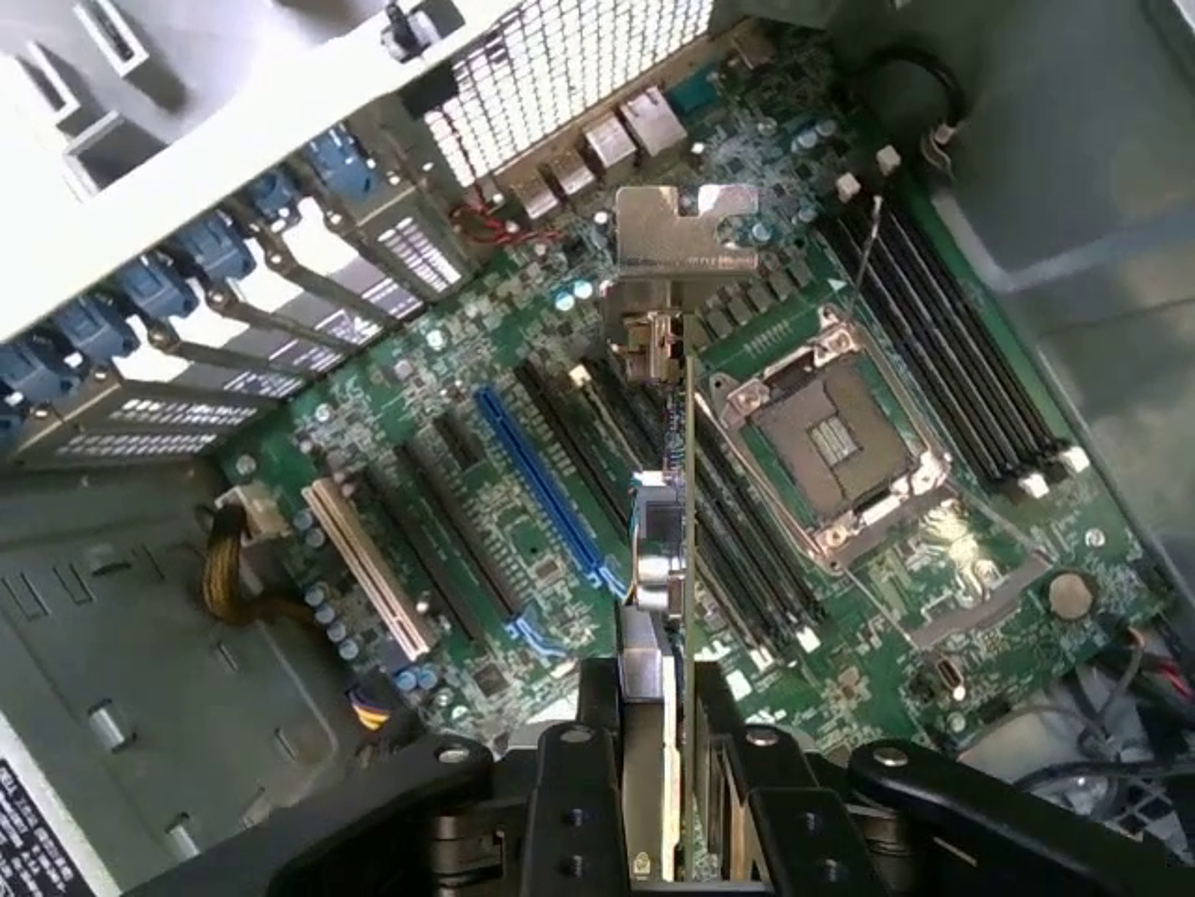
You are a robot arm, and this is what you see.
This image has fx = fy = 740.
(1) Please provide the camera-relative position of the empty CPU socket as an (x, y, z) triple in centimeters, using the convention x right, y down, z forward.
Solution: (10.1, -0.7, 31.6)
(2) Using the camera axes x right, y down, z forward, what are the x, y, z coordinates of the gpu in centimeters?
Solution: (1.4, 1.0, 15.0)
